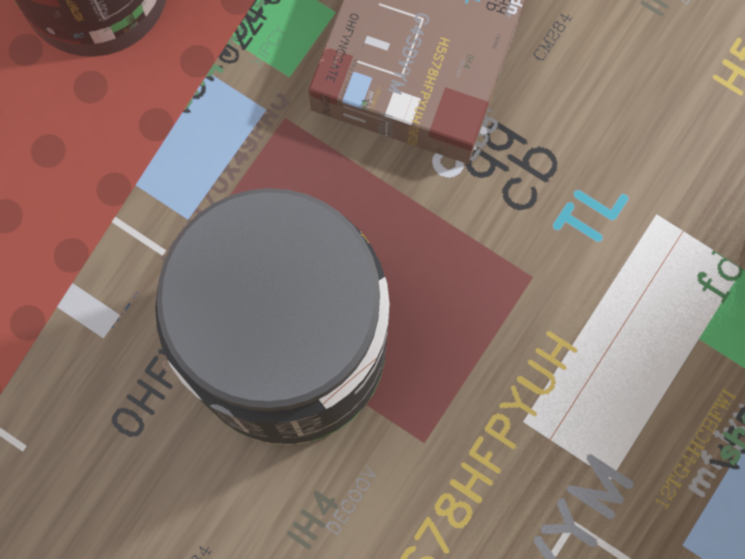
I want to know how far the jar at pixel <275, 314> is from the camera. Report lengths in mm. Reply in plain English. -> The jar at pixel <275, 314> is at a depth of 463 millimeters.
I want to know how far the surface at <159, 8> is from the camera. Report lengths in mm. Reply in plain English. -> The surface at <159, 8> is at a depth of 602 millimeters.
I want to know how far the surface at <330, 286> is from the camera. Report lengths in mm. Reply in plain English. -> The surface at <330, 286> is at a depth of 465 millimeters.
I want to know how far the surface at <264, 181> is from the camera. Report lengths in mm. Reply in plain English. -> The surface at <264, 181> is at a depth of 594 millimeters.
I want to know how far the surface at <358, 49> is from the camera. Report lengths in mm. Reply in plain English. -> The surface at <358, 49> is at a depth of 575 millimeters.
